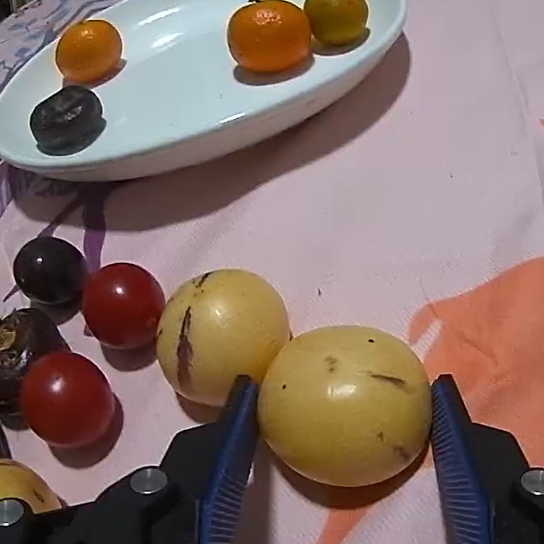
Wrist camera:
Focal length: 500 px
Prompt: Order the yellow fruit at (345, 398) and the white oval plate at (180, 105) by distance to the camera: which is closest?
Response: yellow fruit

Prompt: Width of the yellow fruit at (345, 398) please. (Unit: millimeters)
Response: 41

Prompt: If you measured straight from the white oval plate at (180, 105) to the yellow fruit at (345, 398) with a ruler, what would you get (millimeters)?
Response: 205

